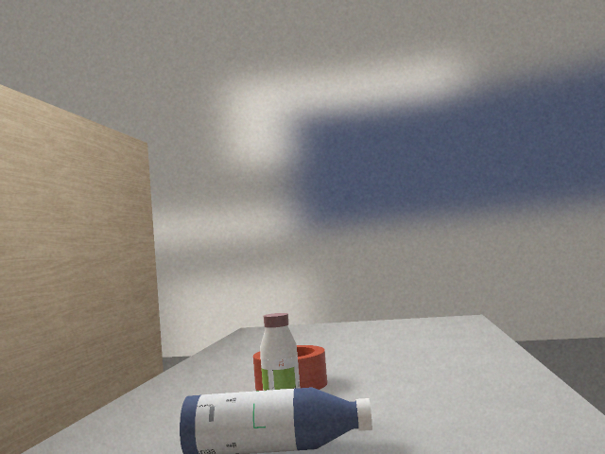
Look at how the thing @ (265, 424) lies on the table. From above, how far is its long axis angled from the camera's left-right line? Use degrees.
3 degrees
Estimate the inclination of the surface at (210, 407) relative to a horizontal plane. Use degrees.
38 degrees
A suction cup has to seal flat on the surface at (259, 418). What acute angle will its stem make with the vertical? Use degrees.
67 degrees
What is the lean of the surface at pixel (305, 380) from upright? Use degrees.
0 degrees
